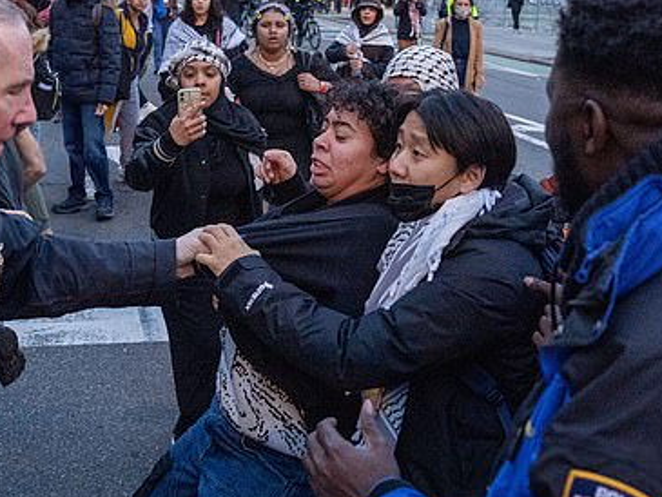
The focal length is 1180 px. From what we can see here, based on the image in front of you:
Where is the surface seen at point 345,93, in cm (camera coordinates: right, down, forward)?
(4, -47, 357)

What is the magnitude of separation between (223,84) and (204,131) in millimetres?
662

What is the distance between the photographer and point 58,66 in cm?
1078

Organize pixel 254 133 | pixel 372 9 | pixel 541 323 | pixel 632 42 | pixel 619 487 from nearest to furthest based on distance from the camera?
pixel 619 487, pixel 632 42, pixel 541 323, pixel 254 133, pixel 372 9

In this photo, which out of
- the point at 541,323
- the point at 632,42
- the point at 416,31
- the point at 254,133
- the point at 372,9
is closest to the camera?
the point at 632,42

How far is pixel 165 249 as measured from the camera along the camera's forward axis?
10.4 ft

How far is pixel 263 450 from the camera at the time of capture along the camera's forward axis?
122 inches

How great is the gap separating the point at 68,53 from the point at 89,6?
58 centimetres

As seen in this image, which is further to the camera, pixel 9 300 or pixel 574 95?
pixel 9 300

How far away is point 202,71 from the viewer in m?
5.73

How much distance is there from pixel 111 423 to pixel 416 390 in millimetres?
3400

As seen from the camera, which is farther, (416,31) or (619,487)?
(416,31)

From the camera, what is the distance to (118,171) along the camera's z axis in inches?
521

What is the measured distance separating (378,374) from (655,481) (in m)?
1.30

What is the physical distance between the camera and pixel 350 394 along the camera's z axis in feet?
10.00

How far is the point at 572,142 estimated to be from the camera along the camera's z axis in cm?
184

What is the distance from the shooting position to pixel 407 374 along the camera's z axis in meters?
2.73

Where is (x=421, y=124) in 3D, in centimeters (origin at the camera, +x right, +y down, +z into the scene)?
(24, -33, 311)

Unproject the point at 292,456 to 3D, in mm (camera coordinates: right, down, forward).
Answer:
(-100, 543, 3076)

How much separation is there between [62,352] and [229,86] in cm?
201

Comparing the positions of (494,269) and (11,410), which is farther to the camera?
(11,410)

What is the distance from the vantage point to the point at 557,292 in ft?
7.82

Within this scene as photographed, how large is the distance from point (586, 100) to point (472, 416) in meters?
1.16
